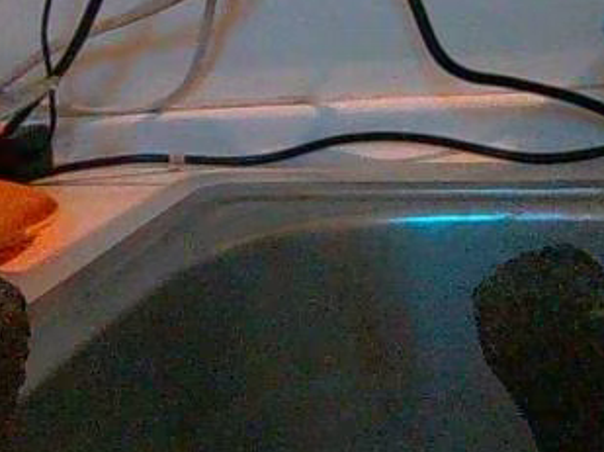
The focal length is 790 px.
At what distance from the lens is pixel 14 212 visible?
373 mm

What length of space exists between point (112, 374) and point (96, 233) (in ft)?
0.36

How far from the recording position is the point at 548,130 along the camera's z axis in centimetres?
42.6

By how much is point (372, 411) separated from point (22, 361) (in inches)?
12.27

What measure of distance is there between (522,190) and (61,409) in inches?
9.15

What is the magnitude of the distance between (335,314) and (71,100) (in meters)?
0.25

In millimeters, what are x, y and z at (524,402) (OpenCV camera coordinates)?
(27, 22, 100)

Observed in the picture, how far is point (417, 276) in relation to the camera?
0.38 meters

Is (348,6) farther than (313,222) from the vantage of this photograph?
Yes

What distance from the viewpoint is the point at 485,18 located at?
1.414 feet

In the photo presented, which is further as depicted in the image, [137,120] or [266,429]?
[137,120]

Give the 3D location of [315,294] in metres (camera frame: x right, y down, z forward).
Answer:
(0.006, 0.033, 0.379)

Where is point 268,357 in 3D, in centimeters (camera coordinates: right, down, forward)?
(-1.6, 6.2, 37.3)

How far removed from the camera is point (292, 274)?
0.38m

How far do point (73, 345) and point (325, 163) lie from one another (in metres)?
0.23

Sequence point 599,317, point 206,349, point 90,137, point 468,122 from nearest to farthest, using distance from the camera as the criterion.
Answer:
point 599,317
point 206,349
point 468,122
point 90,137

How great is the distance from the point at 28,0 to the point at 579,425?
0.48 metres

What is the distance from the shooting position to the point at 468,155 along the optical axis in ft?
1.43

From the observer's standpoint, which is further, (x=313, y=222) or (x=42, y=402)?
(x=313, y=222)

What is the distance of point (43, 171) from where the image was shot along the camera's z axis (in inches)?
19.48

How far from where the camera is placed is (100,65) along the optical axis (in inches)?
19.80

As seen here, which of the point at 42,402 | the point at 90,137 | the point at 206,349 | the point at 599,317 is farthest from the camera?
the point at 90,137

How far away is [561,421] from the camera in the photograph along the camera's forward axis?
0.09 metres
